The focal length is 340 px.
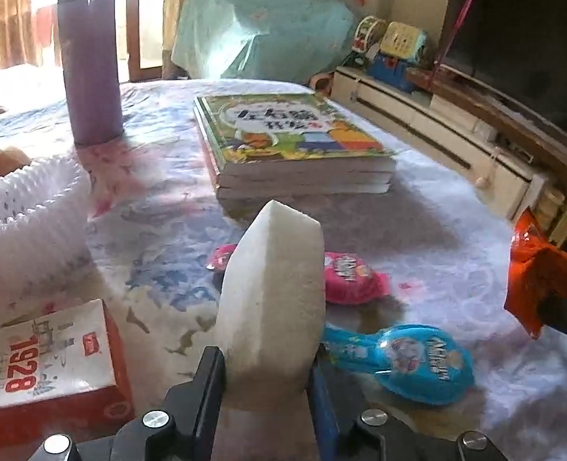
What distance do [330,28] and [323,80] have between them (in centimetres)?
28.4

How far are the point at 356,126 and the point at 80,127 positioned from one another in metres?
0.283

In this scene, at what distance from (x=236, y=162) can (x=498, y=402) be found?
0.238 metres

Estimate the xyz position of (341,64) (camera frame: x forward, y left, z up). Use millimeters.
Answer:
(1618, -309, 870)

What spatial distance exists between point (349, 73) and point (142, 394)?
1.667 m

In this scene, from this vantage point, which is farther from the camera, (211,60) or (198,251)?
(211,60)

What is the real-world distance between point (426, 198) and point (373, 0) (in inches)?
69.14

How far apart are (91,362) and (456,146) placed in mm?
1301

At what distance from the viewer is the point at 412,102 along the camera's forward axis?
1260 millimetres

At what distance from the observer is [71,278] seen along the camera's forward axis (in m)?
0.185

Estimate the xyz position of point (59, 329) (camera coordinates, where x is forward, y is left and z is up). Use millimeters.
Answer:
(121, 98, -41)

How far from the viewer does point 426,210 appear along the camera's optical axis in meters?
0.289

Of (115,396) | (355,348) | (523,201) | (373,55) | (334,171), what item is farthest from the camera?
(373,55)

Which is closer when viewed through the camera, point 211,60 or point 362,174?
point 362,174

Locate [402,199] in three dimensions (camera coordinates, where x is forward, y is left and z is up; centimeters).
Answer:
(29.8, -10.8, 3.0)

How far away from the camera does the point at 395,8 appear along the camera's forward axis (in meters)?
1.484

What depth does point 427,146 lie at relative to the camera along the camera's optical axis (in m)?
1.247

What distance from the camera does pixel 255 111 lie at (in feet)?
1.105

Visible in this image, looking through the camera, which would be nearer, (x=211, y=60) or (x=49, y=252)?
(x=49, y=252)

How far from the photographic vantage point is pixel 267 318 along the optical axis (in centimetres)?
10.4

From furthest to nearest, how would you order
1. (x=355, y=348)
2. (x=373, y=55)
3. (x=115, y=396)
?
1. (x=373, y=55)
2. (x=355, y=348)
3. (x=115, y=396)

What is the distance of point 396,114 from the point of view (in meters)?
1.333

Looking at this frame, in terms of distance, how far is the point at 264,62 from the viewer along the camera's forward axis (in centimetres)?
144.7
